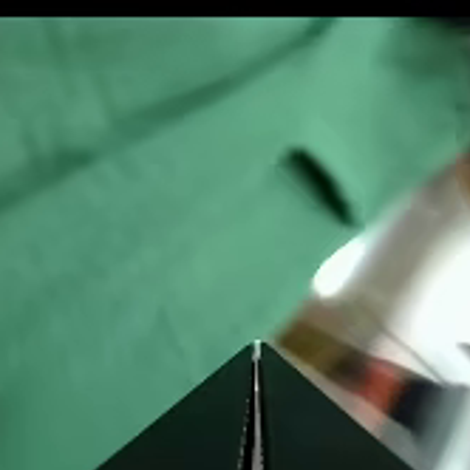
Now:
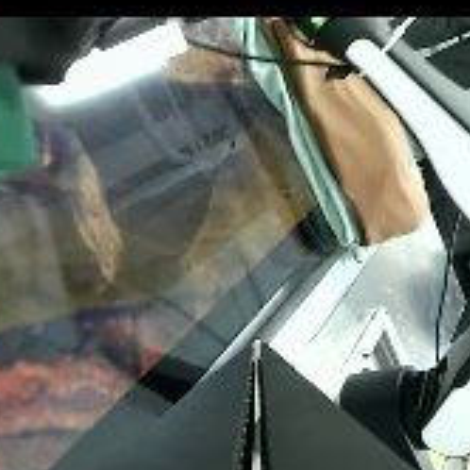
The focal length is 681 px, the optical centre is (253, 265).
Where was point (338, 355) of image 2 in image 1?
out of view
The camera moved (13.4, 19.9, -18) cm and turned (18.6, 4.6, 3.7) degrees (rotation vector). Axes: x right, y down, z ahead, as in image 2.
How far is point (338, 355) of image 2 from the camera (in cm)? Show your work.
Match in image 1: out of view, so can't triangulate
Depth ≈ 80.4 cm
